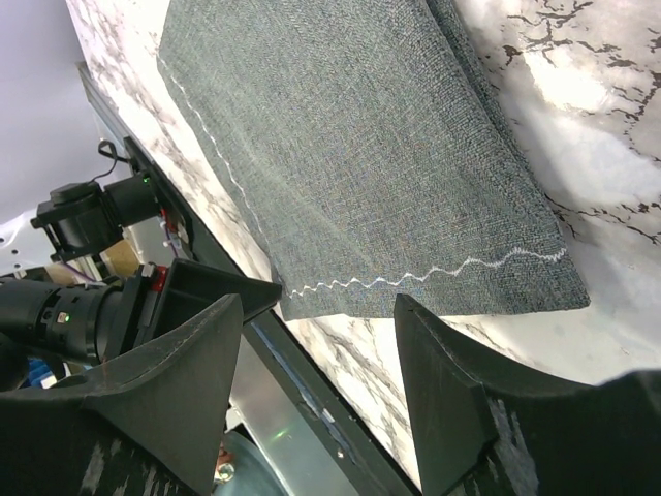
<question>Find the distance between the point at (180, 412) and the camera.</question>
<answer>Approx. 8.9 cm</answer>
<question>please estimate depth for the point at (46, 129)</question>
<answer>Approx. 70.6 cm</answer>
<question>Check which of the point at (497, 138) and the point at (95, 360) is farther from the camera.</question>
<answer>The point at (95, 360)</answer>
<question>At what distance from the camera does the point at (521, 146) appear?</question>
<answer>Approx. 13.7 cm</answer>
<question>camera to the point at (553, 209) distance pls</question>
<answer>Approx. 13.8 cm</answer>
<question>Tell me the distance between the point at (180, 412) and the point at (521, 146).</question>
<answer>Approx. 13.0 cm</answer>
<question>Find the real distance, not the image one, between the point at (95, 360) and the point at (497, 138).</question>
<answer>Approx. 28.8 cm</answer>
<question>Please tell me the depth of the point at (583, 290) as seen from the camera.</question>
<answer>Approx. 13.1 cm</answer>
